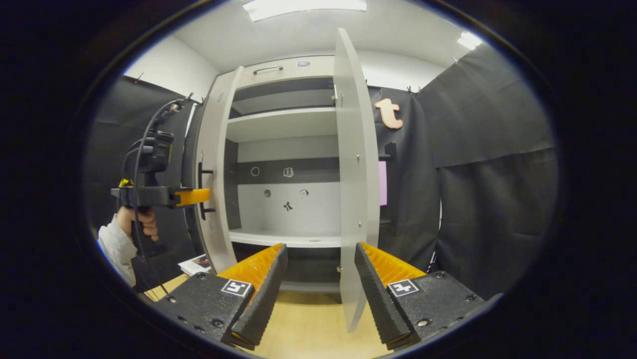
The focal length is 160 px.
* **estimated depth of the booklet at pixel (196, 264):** 50.9 cm
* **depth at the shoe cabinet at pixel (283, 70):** 43.0 cm
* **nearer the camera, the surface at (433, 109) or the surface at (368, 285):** the surface at (368, 285)
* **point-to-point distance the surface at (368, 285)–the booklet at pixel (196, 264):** 85.2 cm
